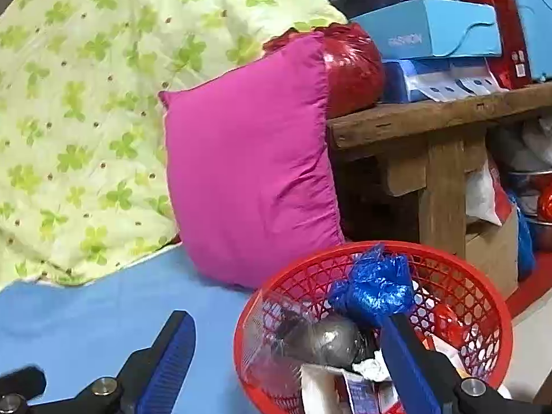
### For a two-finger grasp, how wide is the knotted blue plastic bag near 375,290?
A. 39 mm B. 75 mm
B

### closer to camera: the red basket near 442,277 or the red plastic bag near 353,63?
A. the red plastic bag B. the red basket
B

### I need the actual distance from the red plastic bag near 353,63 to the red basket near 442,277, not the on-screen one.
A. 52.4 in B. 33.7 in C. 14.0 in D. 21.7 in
C

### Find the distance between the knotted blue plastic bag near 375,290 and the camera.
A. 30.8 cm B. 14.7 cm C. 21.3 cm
A

